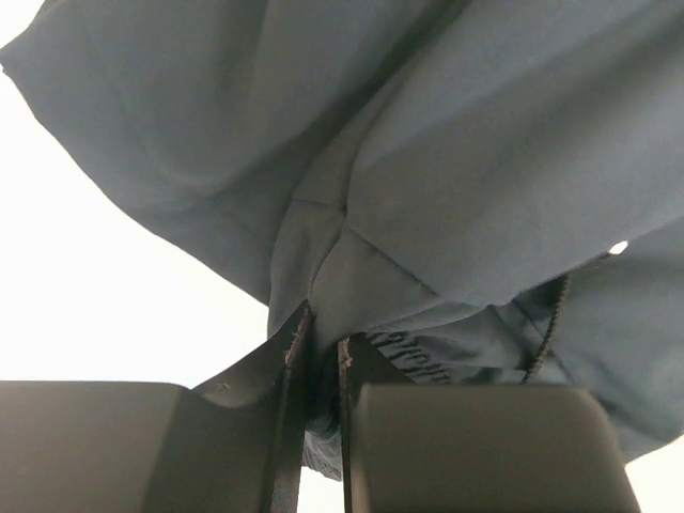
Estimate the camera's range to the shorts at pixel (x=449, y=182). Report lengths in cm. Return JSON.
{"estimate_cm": 10.1}
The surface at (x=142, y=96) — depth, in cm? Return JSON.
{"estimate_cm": 11.1}
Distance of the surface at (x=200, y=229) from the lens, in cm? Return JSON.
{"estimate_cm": 13.9}
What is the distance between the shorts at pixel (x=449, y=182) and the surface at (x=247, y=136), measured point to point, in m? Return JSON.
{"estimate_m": 0.059}
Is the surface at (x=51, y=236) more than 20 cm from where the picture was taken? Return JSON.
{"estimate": false}
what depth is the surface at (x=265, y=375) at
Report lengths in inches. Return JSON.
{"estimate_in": 3.3}
